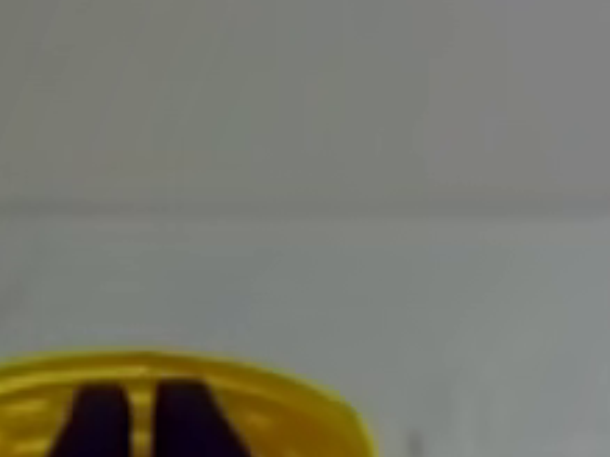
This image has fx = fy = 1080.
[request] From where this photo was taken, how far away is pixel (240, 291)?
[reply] That's 66.9 centimeters.
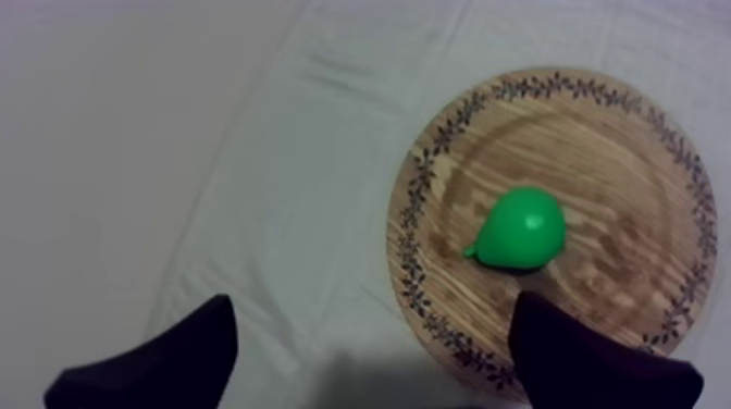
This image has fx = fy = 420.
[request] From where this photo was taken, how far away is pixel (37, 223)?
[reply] That's 35.5 centimeters.
